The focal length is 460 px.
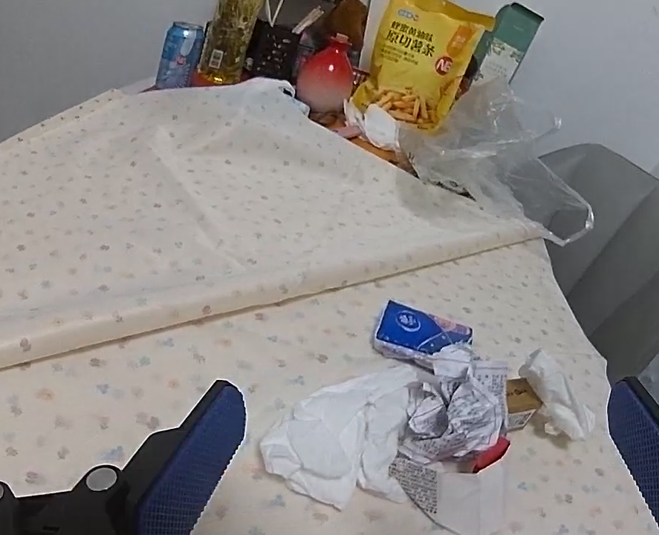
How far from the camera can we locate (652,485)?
7.0 cm

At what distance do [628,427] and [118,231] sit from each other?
36.9cm

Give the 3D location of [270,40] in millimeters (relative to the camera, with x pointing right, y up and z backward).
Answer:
(-133, 441, -820)

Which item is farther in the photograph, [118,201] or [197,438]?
[118,201]

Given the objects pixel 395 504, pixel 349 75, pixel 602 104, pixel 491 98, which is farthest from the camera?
pixel 602 104

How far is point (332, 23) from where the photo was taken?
2.842ft

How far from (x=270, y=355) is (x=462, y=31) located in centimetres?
69.8

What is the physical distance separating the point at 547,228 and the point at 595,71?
629 millimetres

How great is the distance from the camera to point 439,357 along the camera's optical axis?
0.852 ft

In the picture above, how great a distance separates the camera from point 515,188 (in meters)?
0.63

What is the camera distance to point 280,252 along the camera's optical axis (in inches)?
15.64

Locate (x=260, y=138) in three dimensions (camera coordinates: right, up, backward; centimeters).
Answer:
(-8.6, 15.2, -52.9)

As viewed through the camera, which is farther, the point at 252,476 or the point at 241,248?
the point at 241,248

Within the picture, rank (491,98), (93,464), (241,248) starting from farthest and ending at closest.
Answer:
(491,98) → (241,248) → (93,464)

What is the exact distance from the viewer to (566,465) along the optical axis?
0.901 feet

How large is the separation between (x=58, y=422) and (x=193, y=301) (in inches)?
4.79

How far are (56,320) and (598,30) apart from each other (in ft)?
3.87

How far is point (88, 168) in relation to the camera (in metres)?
0.41

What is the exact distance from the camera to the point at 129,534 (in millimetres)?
64

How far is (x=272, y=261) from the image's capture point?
37.3 cm

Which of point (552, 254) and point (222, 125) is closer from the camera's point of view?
point (222, 125)

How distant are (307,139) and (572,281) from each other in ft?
1.93

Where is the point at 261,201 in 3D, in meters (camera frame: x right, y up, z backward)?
(-0.072, 0.067, -0.466)
